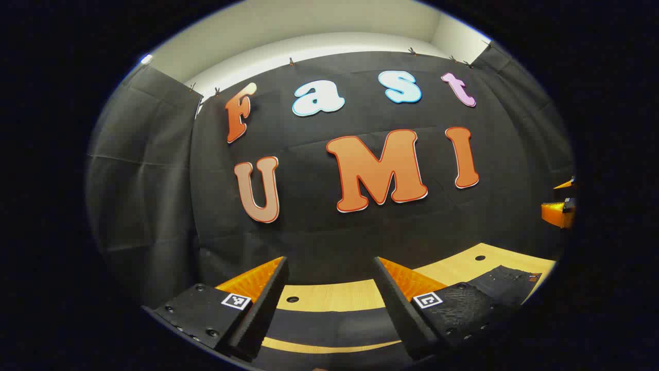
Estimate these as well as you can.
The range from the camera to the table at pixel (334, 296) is 58 centimetres.
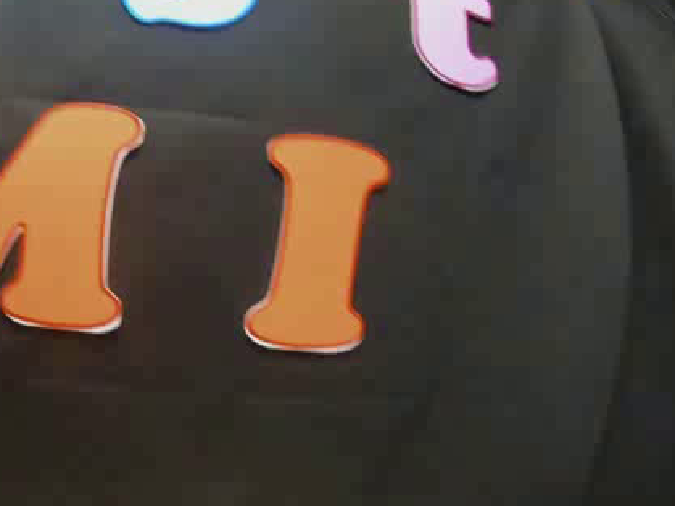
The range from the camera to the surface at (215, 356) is 59 centimetres.
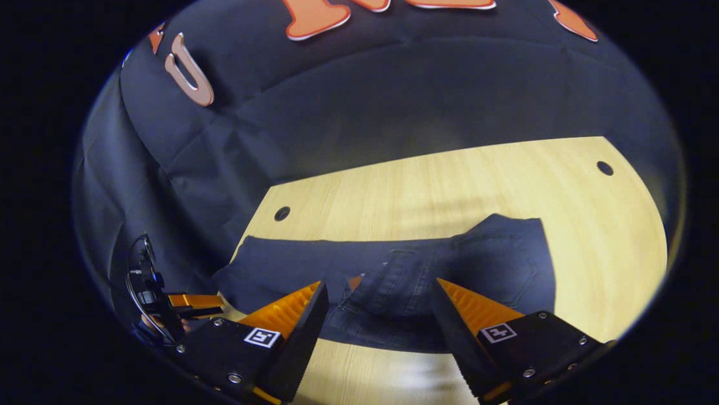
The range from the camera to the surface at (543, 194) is 28 centimetres.
